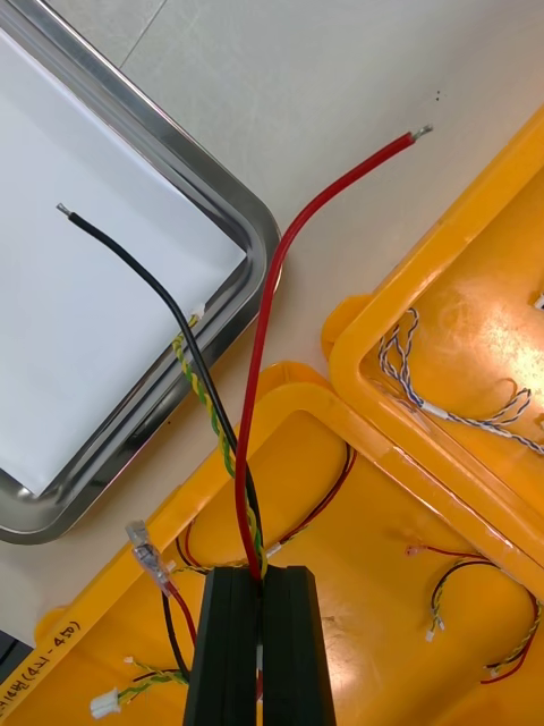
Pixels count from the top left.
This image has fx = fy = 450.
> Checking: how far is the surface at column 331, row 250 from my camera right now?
Roughly 26.7 centimeters
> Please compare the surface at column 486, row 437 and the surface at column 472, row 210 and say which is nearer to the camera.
The surface at column 472, row 210
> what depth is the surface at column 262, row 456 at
Roughly 29.9 centimeters
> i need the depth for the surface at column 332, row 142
Roughly 25.0 centimeters
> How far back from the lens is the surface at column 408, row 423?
Roughly 22.8 centimeters
